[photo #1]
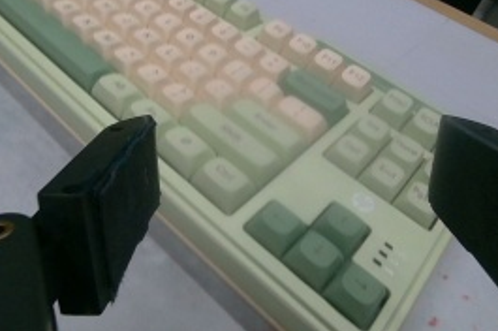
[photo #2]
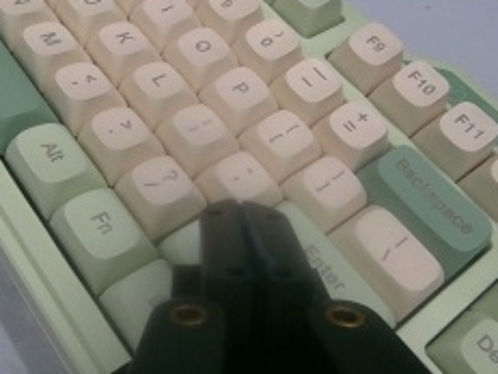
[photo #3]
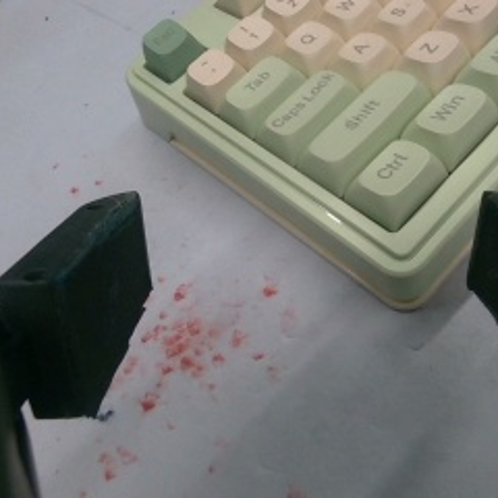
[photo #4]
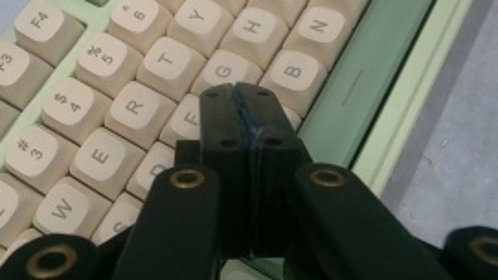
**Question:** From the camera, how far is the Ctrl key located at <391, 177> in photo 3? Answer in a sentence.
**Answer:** The Ctrl key located at <391, 177> in photo 3 has a depth from the camera of 12 cm.

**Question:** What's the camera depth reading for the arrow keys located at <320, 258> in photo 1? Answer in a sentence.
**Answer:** Measured from the camera, the arrow keys located at <320, 258> in photo 1 is 15 cm away.

